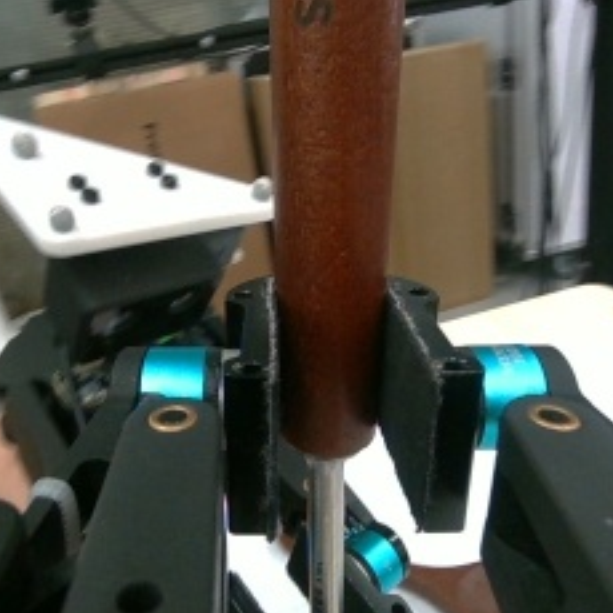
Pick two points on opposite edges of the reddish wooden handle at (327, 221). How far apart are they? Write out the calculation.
Real size ≈ 1.8 cm
Edges: (275, 221), (387, 221)
Size in the image = 387 − 275 = 112 px
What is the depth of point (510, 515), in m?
0.072
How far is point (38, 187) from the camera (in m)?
0.144
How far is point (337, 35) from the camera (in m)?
0.079
